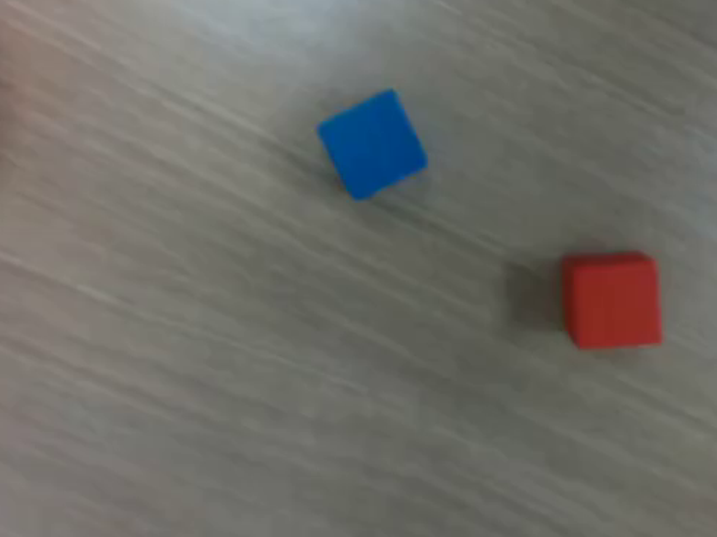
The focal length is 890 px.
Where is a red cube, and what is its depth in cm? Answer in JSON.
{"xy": [611, 289], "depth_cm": 26.7}
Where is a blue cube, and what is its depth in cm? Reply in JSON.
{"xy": [370, 140], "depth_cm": 26.1}
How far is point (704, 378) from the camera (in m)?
0.299
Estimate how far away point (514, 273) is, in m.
0.293
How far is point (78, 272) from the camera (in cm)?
29.4
